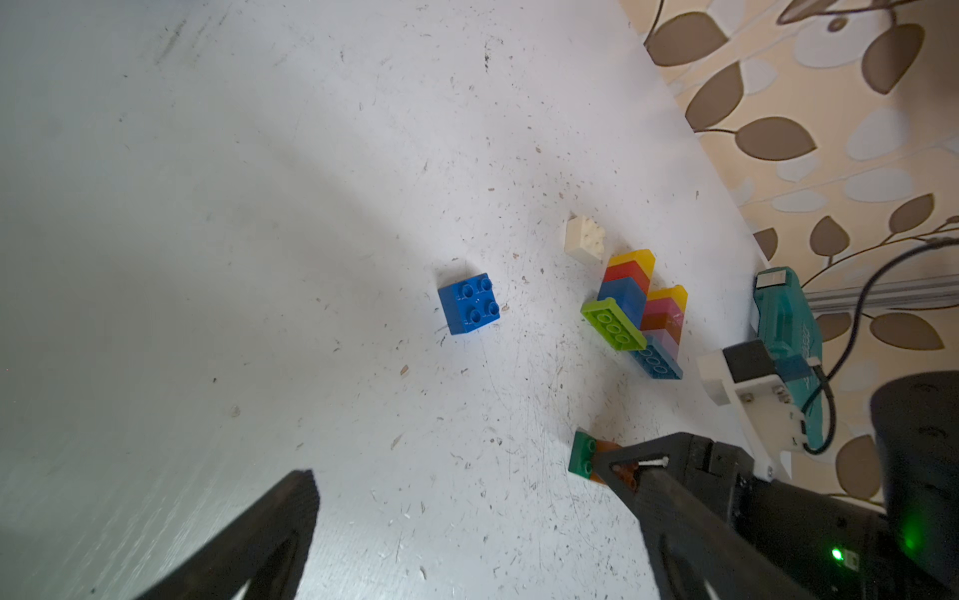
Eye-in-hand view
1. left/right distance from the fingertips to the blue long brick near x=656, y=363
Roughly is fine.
19 centimetres to the right
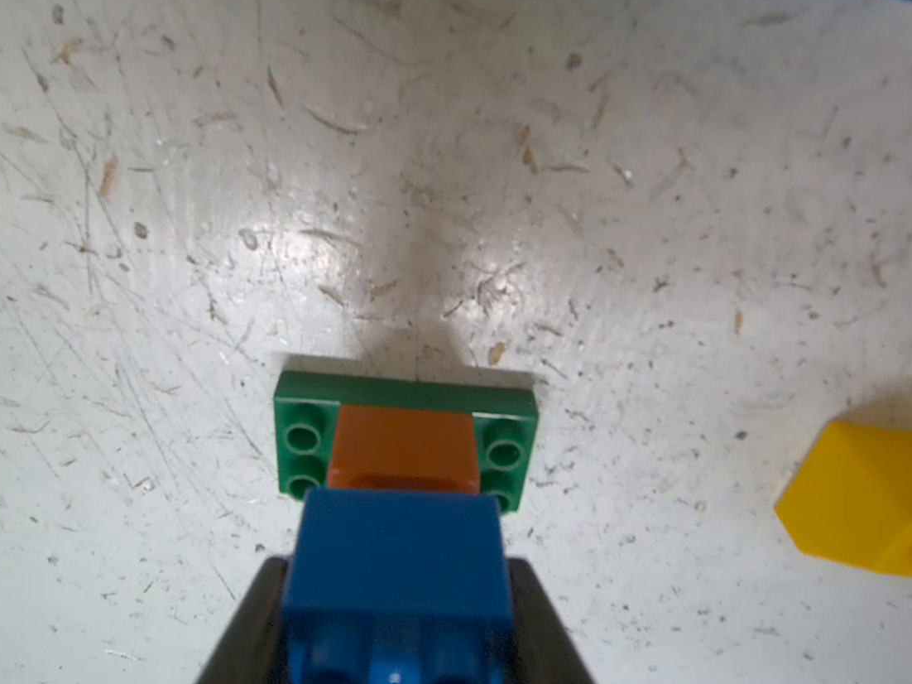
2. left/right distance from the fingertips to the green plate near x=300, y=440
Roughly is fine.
2 centimetres to the left
